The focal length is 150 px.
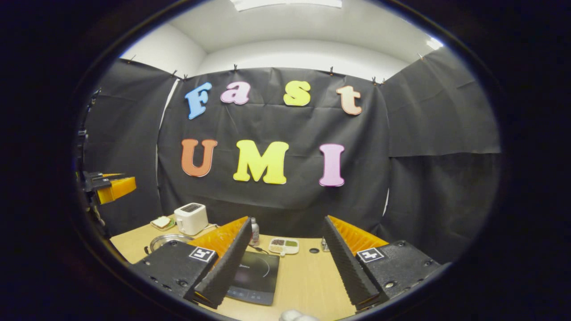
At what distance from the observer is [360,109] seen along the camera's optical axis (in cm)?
83.4

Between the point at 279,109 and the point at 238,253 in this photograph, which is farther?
the point at 279,109

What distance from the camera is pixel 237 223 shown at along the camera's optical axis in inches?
4.97

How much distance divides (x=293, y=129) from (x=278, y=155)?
0.210 meters

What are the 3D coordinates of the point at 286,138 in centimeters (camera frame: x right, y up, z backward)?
(-0.1, 17.5, -84.9)

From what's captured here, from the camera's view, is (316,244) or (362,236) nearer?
(362,236)

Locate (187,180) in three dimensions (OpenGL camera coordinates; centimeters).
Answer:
(-69.7, -13.5, -82.1)

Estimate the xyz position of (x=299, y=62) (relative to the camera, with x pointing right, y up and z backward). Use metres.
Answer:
(0.115, 1.003, -0.934)

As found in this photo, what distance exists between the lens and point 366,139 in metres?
0.810

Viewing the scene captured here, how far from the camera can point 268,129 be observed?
0.860 metres

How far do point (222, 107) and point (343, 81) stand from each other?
96.1 centimetres

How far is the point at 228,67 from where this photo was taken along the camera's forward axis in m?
0.952

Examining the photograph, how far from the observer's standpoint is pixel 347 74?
902 mm

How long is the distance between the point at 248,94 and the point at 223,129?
0.353 metres

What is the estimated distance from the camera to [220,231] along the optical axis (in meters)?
0.104

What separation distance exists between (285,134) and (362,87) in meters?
0.782

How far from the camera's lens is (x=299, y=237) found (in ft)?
2.570

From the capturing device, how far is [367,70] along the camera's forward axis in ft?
2.924

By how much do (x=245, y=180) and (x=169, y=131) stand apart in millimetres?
816

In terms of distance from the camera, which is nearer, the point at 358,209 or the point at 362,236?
the point at 362,236

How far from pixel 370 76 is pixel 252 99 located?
107.7 centimetres
